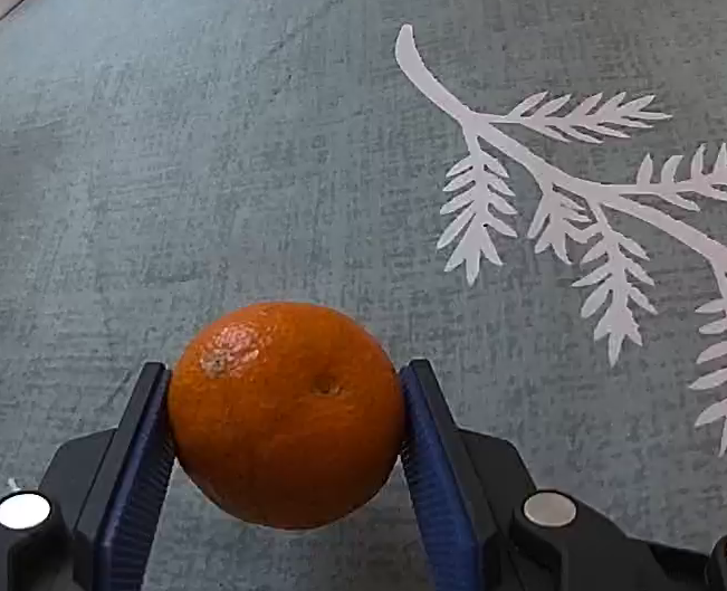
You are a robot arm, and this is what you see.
Please report the distance between the lens and pixel <144, 353>. Answer: 17.8 cm
I'd like the distance from the camera to pixel <711, 513>. Answer: 11.7 cm
Length of the straight line joining pixel <203, 385> and pixel <711, 513>? Answer: 9.8 cm
Along the optical axis, what's the offset from pixel <692, 364> to pixel <493, 216>? Answer: 3.7 cm
Pick the farther one: pixel <365, 280> or pixel <203, 385>. Answer: pixel <365, 280>
Estimate how far from the lens pixel <579, 187> is. Answer: 17.3 cm
